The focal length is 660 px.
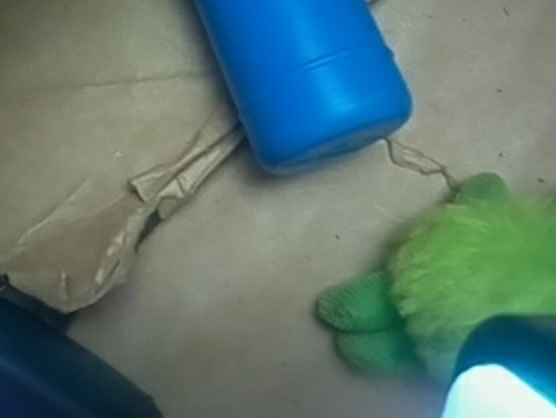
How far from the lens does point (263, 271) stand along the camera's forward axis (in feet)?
0.534

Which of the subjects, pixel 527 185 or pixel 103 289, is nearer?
pixel 103 289

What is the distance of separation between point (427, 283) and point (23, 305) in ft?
0.279

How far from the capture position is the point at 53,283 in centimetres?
12.7

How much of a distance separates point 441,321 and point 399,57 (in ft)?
0.207

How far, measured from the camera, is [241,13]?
0.435 feet

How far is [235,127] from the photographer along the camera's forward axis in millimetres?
159

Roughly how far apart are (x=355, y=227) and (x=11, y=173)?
0.085 meters

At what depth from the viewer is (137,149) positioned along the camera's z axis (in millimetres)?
158

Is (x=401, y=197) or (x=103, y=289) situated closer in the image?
(x=103, y=289)

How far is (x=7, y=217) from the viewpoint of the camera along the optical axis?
0.155m

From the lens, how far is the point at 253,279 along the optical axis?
16.3 cm

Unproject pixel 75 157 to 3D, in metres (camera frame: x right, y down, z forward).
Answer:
(-0.049, -0.012, 0.157)

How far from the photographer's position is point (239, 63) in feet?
0.440

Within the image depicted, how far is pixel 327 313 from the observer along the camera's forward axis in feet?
0.523

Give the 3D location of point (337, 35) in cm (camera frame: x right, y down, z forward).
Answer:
(1.2, -3.4, 12.9)

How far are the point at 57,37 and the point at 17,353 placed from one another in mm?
77

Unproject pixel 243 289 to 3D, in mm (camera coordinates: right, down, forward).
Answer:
(-8, 19, 162)

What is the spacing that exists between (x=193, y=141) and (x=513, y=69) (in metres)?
0.079

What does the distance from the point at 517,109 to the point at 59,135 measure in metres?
0.111
